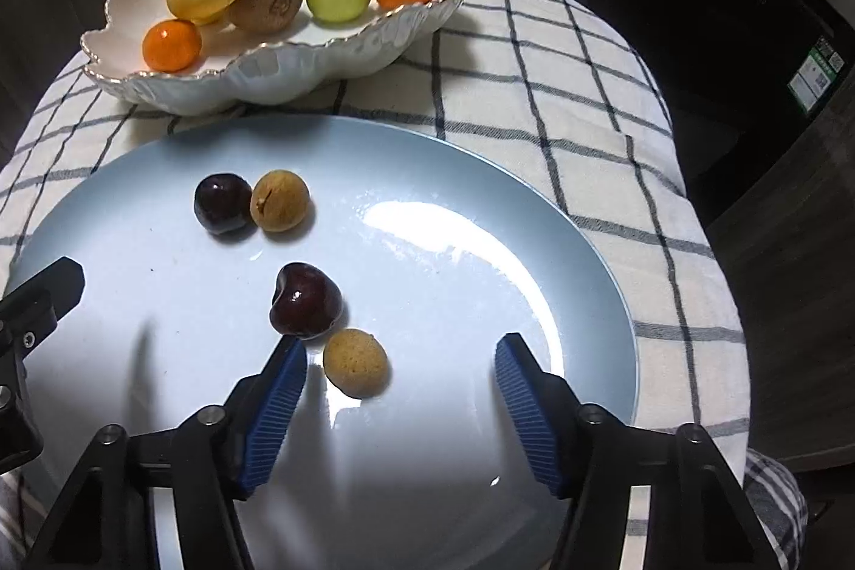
Operator: Tell me the distance between the small tan longan @ (355, 360) and the round orange tangerine @ (173, 44). A rough figure will do.
Robot: 240 millimetres
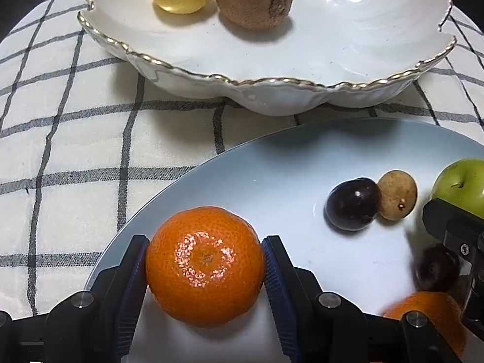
Operator: Tell me the distance between the mandarin @ (204, 257) and the white scalloped ceramic bowl @ (361, 32). A rough figure will do.
Robot: 233 millimetres
